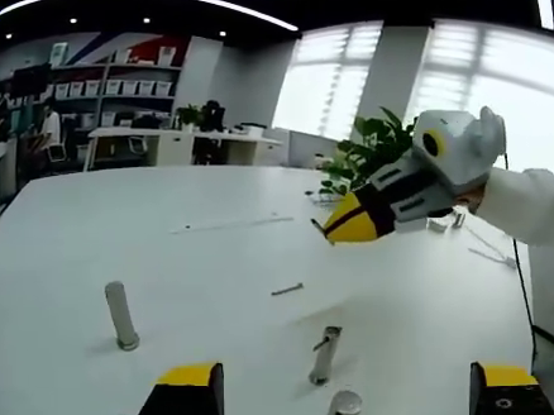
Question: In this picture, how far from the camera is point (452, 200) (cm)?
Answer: 21.1 cm, roughly.

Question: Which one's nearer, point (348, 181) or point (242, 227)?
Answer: Point (242, 227) is closer to the camera.

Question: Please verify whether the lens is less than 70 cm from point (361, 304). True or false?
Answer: True.

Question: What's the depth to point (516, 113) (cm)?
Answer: Estimated at 156.9 cm.

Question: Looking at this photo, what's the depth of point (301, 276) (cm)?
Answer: Maybe 38.9 cm.

